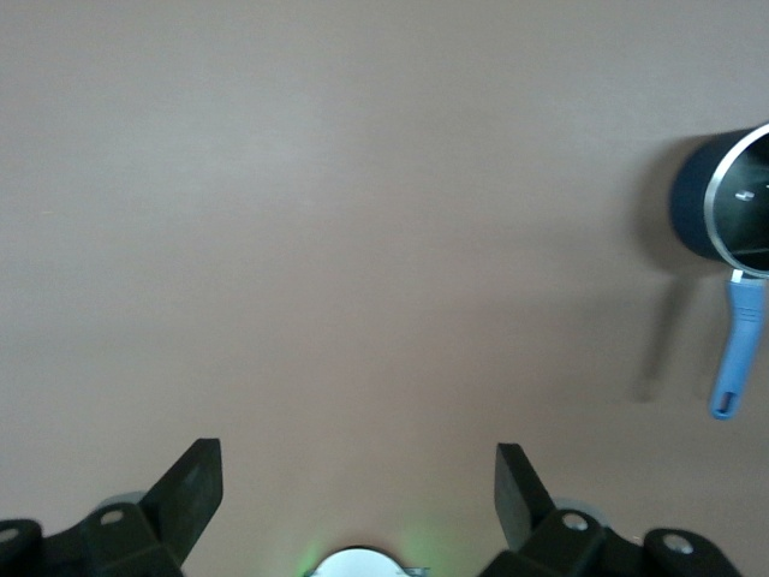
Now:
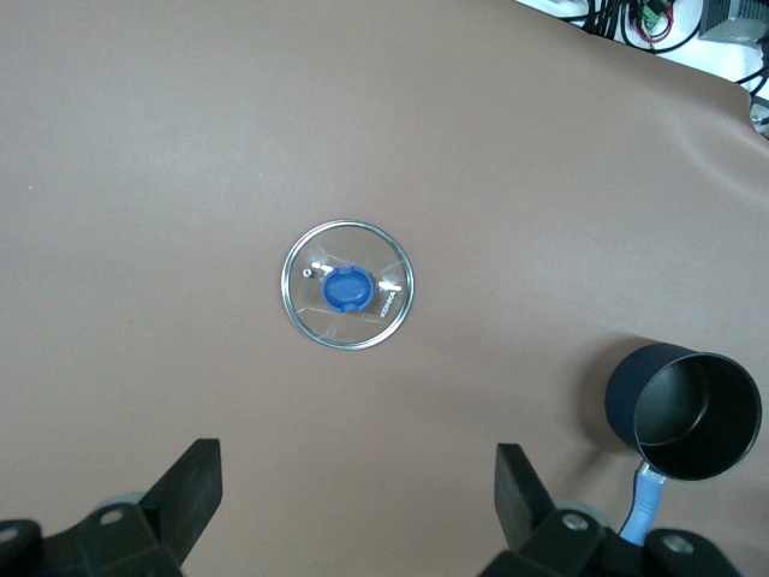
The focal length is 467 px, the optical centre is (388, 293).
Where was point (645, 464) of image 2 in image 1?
[736, 272]
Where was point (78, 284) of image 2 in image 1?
[120, 284]
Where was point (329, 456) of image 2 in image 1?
[401, 367]
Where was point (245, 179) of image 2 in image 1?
[222, 128]
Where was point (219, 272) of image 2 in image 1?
[234, 228]
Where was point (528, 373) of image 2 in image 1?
[575, 221]
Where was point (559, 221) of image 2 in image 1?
[557, 42]
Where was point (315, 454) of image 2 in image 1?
[387, 370]
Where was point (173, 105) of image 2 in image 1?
[128, 82]
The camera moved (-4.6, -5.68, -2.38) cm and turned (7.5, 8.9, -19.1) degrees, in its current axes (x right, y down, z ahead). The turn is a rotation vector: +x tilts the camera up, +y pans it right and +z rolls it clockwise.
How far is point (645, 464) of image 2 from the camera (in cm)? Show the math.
Same point in image 1: (736, 272)
Lens distortion: small
Corrected for the turn = (736, 272) rotated by (-7.5, -8.9, 19.1) degrees = (619, 426)
Shift in y = 426 - 464 = -38 px
Pixels from centre = 426 - 293 = 133 px
Depth = (focal length × move down - pixels from centre × move ahead) / shift = (467 × (-5.68) - 133 × (-2.38)) / (-38) = (-2652.56 - (-316.54)) / (-38) = -2336.02 / (-38) = 61.5 cm
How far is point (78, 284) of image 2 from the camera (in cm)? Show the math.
Same point in image 1: (120, 284)
Lens distortion: small
Corrected for the turn = (120, 284) rotated by (-7.5, -8.9, 19.1) degrees = (27, 237)
Shift in x = 27 - 78 = -51 px
Pixels from centre = 27 - 388 = -361 px
Depth = (focal length × move right - pixels from centre × move ahead) / shift = (467 × (-4.6) - (-361) × (-2.38)) / (-51) = (-2148.2 - 859.18) / (-51) = -3007.38 / (-51) = 59.0 cm
